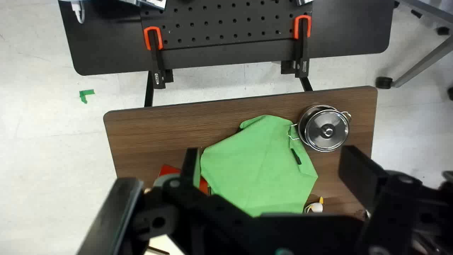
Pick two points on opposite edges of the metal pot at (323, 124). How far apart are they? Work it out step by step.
Physical size ≈ 11.0 cm
Edge pixels: (300, 117), (347, 137)
Apparent size = sqrt((347 - 300)^2 + (137 - 117)^2) = 51 px
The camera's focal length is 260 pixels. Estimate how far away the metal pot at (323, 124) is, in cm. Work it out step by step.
Distance = focal length * physical size / apparent size = 260 * 11.0 / 51 = 56.1 cm
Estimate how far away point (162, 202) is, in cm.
11.1
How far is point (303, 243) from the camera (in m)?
0.081
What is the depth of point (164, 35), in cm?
49.4
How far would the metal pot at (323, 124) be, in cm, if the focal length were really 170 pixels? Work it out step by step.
Distance = focal length * physical size / apparent size = 170 * 11.0 / 51 = 36.7 cm
